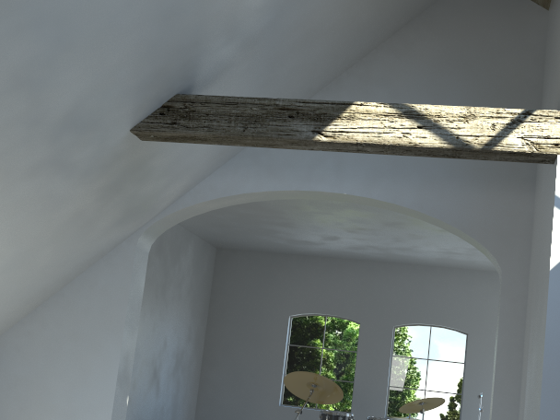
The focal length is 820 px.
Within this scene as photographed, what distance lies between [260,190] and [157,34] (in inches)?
74.3

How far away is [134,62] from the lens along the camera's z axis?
166 inches

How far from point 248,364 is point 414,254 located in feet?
8.93

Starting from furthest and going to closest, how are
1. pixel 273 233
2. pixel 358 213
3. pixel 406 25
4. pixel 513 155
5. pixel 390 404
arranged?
1. pixel 390 404
2. pixel 273 233
3. pixel 358 213
4. pixel 406 25
5. pixel 513 155

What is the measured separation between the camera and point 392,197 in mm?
5598

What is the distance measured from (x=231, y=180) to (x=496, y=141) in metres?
2.18

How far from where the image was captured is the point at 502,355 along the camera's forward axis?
522 centimetres

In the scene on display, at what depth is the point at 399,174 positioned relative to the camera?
222 inches

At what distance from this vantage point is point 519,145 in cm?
424

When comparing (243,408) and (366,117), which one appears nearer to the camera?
(366,117)

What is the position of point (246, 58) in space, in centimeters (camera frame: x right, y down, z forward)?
(-20, -88, 487)

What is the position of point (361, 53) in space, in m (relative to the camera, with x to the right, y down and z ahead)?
(0.57, -1.09, 5.80)

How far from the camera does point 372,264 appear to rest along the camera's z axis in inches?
422

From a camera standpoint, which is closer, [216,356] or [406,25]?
[406,25]

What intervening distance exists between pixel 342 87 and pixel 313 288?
17.5ft

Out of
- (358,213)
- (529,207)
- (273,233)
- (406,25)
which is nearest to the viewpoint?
(529,207)

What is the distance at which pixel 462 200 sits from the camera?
5496mm

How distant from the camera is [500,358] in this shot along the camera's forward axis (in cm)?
521

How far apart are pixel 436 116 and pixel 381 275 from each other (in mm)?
6469

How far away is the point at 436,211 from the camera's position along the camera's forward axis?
552 centimetres

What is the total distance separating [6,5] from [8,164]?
112 cm

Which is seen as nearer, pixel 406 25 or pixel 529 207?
pixel 529 207

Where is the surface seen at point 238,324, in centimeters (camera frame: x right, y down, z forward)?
(-56, 154, 1092)
